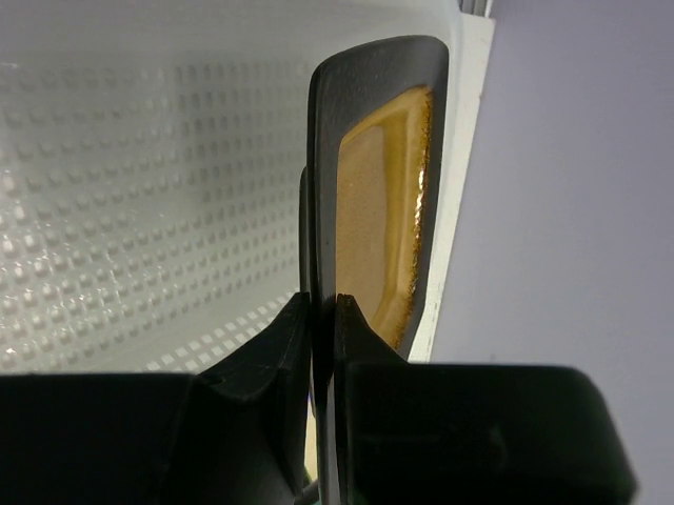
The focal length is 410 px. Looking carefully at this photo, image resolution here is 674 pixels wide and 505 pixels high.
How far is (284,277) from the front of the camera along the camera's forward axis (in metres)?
0.368

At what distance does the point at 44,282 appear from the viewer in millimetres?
223

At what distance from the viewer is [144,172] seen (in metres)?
0.244

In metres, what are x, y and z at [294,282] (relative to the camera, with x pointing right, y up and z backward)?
(-0.042, -0.022, -0.379)

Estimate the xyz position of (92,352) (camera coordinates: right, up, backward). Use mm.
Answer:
(-156, -60, -256)

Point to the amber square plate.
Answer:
(384,210)

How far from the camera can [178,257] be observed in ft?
0.925

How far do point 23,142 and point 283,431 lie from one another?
20.5cm

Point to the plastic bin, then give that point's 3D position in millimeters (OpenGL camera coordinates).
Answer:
[138,189], at (-121, 41, -245)

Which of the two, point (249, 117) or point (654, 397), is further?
point (654, 397)

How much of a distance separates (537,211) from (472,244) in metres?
0.105

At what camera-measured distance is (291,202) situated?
0.343m

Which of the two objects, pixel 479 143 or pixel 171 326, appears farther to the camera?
pixel 479 143

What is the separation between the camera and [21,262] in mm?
212

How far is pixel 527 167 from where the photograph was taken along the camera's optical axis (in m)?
0.515

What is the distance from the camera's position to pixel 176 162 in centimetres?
25.7

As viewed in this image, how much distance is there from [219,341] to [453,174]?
36.9 cm

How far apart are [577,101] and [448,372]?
1.735 feet

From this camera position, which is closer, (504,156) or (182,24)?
(182,24)
